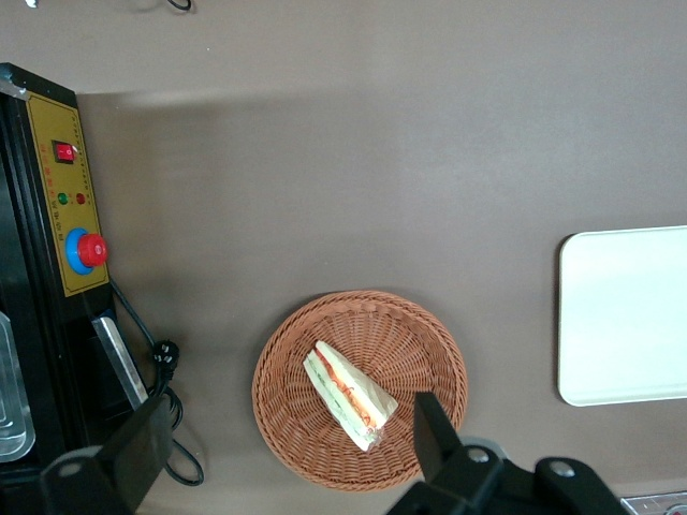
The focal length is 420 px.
spatial distance the surface at (231, 288) to the sandwich at (349, 396) (millimetres) = 224
measured depth of the surface at (357, 170) (millimetres) = 574
real distance the surface at (651, 81) to the surface at (396, 338) (millimetres) = 499
direct distance the surface at (357, 170)–the surface at (461, 378) (millimetres) = 317
the surface at (231, 288) z distance from camera (millimetres) = 593
